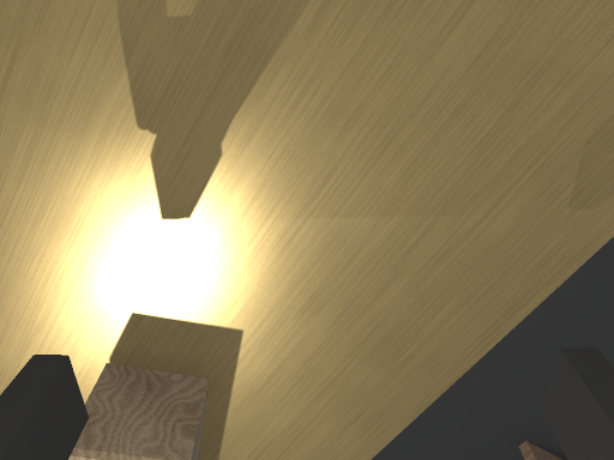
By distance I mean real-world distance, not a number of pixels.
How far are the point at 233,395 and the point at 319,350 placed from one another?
0.038m

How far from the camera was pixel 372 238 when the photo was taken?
14.3cm

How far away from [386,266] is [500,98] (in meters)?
0.058

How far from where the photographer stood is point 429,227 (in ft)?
0.462

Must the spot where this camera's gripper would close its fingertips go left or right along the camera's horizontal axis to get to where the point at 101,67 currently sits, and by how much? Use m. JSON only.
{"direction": "left", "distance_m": 0.054}

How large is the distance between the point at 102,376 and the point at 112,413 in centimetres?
1.6

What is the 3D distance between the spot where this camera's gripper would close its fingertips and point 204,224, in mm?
59

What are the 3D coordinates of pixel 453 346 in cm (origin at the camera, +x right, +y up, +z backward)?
(5.1, -4.0, -16.2)

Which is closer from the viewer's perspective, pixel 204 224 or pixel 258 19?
pixel 258 19

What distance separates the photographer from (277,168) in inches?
5.20

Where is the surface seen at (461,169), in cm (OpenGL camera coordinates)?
(4.3, 1.7, -13.3)

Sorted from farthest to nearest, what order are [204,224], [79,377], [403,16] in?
[79,377] → [204,224] → [403,16]

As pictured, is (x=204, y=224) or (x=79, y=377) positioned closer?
(x=204, y=224)

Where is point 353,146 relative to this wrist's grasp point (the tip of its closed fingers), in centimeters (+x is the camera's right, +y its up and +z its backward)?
(1.1, 5.8, -2.4)

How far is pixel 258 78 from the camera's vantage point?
0.121 m

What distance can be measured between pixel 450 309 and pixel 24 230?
5.31 inches

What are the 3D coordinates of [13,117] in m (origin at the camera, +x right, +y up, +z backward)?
(-0.078, 0.030, -0.125)

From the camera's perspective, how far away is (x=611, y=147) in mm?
130

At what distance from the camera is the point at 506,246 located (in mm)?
144

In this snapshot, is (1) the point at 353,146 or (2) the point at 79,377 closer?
(1) the point at 353,146

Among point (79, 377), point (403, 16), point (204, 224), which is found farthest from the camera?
point (79, 377)

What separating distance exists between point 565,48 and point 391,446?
156.8 cm

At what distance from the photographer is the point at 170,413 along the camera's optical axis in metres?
0.150

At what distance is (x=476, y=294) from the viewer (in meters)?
0.152

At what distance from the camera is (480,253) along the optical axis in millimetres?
145

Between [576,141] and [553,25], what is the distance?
1.27 inches
